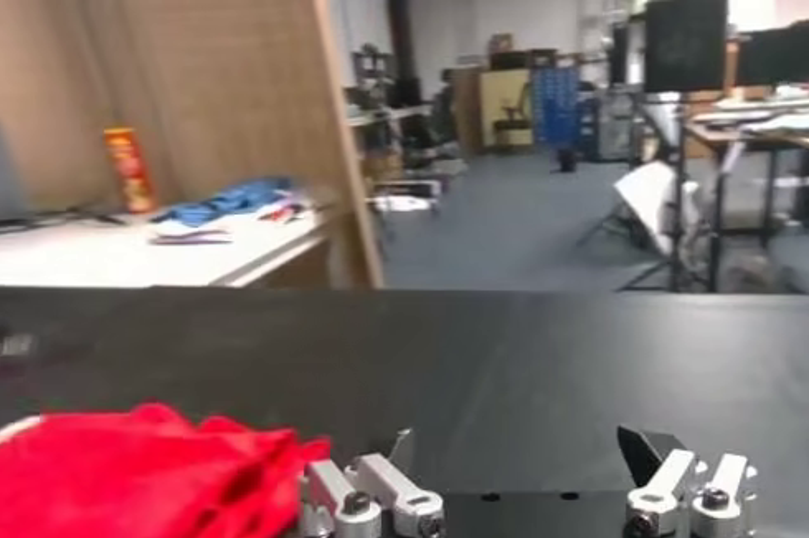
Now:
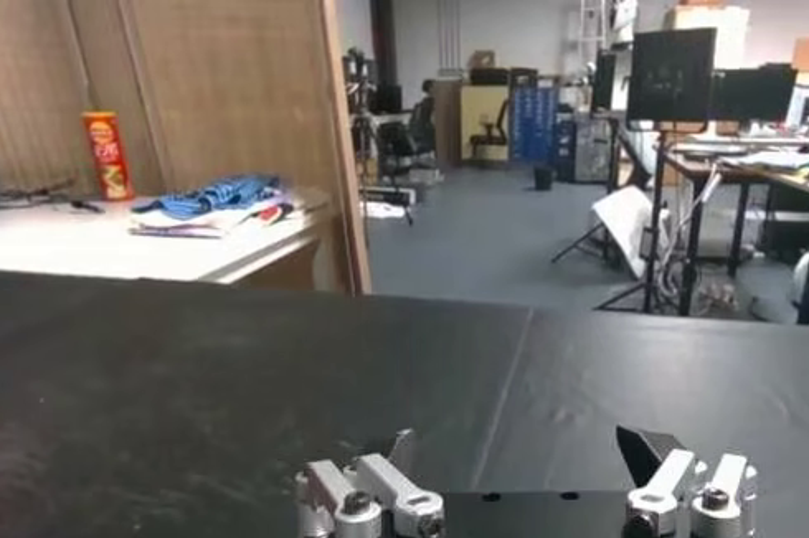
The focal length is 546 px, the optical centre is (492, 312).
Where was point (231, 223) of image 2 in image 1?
[242, 227]
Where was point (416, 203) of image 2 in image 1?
[441, 194]
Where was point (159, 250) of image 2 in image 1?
[174, 257]
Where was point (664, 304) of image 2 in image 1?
[691, 280]
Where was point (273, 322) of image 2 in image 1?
[271, 322]
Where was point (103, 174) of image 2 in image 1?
[124, 187]
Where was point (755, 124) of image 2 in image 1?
[783, 86]
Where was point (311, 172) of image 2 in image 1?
[320, 171]
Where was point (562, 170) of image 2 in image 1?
[587, 150]
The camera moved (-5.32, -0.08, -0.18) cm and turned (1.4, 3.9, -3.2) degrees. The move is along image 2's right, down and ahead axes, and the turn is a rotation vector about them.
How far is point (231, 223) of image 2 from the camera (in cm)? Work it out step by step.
Match in image 1: (242, 227)
Lens distortion: small
Without the rotation = (242, 227) rotated by (-1.4, -3.9, 3.2) degrees = (202, 223)
Disparity in x = 202 - 231 = -29 px
Pixels from centre = 202 - 492 = -290 px
Depth = (focal length * move right - pixels from centre * move ahead) / disparity = (546 * (-5.32) - (-290) * (-0.18)) / (-29) = (-2904.72 - 52.2) / (-29) = -2956.92 / (-29) = 102.0 cm
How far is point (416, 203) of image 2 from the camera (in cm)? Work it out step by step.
Match in image 1: (441, 194)
Lens distortion: small
Without the rotation = (441, 194) rotated by (-1.4, -3.9, 3.2) degrees = (410, 203)
Disparity in x = 410 - 416 = -6 px, too small to triangulate
Estimated depth ≈ 519.8 cm
